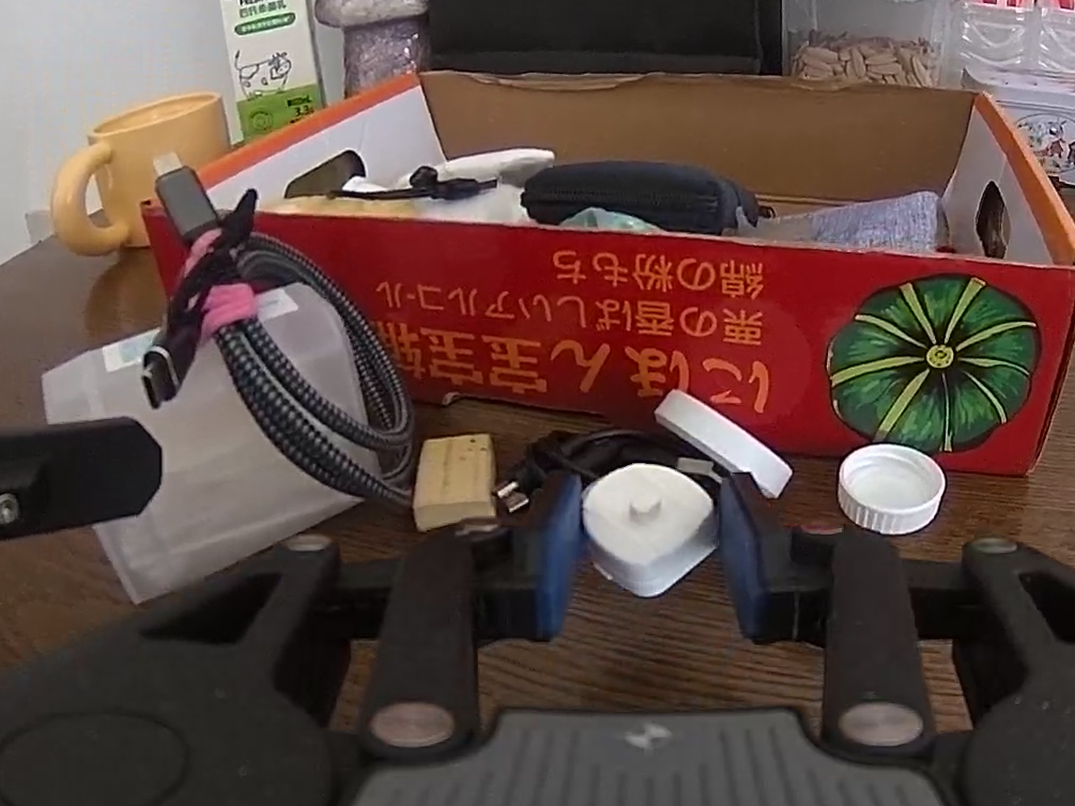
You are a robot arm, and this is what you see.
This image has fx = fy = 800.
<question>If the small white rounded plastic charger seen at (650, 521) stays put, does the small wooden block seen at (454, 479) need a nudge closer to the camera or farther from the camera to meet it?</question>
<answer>closer</answer>
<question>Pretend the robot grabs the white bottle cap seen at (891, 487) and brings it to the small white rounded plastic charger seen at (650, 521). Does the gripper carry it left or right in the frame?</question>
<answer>left</answer>
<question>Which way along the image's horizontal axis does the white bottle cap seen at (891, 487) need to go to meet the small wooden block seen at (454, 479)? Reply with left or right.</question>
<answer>left</answer>
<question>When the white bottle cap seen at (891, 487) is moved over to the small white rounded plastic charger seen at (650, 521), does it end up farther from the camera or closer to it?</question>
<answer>closer</answer>
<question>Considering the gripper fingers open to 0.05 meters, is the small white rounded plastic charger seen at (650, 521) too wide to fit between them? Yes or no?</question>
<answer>no</answer>
